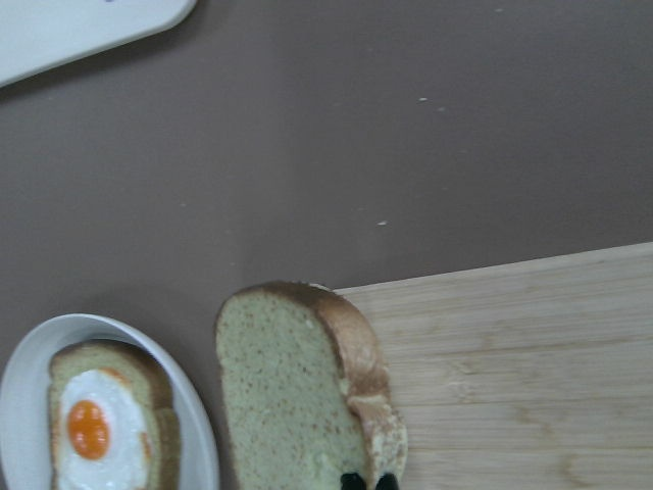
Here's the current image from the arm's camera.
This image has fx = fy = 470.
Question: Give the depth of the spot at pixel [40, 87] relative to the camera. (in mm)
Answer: 362 mm

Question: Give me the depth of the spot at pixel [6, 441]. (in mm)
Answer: 363 mm

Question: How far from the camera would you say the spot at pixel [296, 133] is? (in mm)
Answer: 281 mm

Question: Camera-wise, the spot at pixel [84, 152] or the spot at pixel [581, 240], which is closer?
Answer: The spot at pixel [581, 240]

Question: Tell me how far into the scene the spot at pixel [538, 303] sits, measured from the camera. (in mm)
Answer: 218 mm

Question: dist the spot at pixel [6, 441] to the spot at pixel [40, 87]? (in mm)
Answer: 275 mm

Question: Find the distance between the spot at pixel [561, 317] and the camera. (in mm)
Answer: 214 mm

